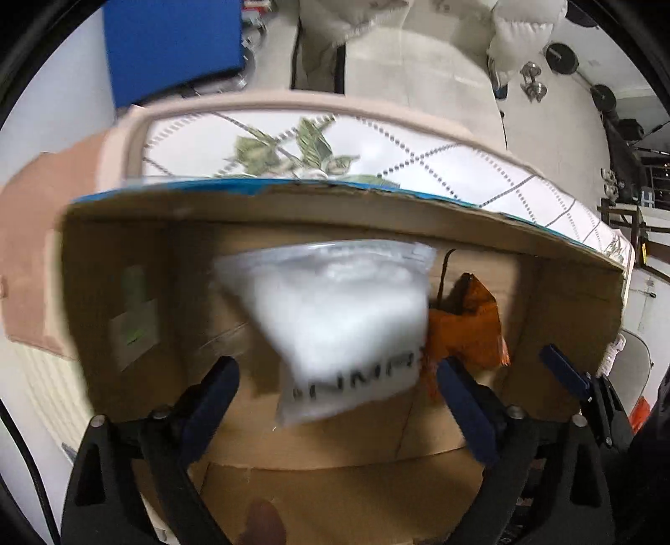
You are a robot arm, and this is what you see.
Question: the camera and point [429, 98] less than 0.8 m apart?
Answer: Yes

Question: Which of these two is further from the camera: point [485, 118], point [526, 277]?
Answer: Point [485, 118]

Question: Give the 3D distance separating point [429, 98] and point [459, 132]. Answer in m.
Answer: Roughly 0.398 m

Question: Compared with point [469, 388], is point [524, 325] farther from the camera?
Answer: Yes

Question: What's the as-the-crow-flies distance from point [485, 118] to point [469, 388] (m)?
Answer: Roughly 0.657 m

